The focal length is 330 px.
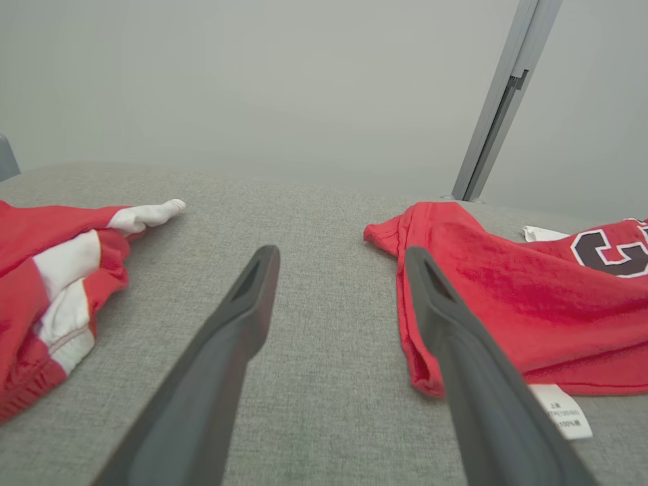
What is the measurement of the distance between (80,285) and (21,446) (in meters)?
0.074

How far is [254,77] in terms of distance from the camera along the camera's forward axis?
0.594 meters

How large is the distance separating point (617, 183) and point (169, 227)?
2.734 ft

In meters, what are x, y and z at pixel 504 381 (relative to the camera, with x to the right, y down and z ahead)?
(0.034, 0.027, 0.061)

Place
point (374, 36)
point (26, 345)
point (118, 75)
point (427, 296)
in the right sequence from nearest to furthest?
point (427, 296) < point (26, 345) < point (374, 36) < point (118, 75)

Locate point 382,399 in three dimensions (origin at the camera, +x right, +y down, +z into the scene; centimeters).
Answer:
(3.0, 8.1, 16.9)

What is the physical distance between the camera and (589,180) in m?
0.635

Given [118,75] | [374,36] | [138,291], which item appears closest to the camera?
[138,291]

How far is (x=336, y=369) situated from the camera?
0.181m

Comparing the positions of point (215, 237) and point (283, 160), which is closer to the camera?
point (215, 237)

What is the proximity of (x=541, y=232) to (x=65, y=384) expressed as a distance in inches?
15.34

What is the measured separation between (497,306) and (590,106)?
0.585 meters

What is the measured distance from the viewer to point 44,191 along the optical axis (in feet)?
1.080

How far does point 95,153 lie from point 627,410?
0.885m

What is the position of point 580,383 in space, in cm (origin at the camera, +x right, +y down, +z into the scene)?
(14.8, 8.1, 17.7)

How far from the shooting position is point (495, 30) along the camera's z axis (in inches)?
20.11

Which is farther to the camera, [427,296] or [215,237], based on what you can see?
[215,237]

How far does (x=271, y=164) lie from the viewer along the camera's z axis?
0.685 meters

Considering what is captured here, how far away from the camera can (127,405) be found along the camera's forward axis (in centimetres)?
15.9

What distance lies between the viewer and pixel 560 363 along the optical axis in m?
0.181

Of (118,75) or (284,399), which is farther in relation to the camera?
(118,75)

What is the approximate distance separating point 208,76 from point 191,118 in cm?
9.0

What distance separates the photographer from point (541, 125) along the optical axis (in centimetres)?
58.6
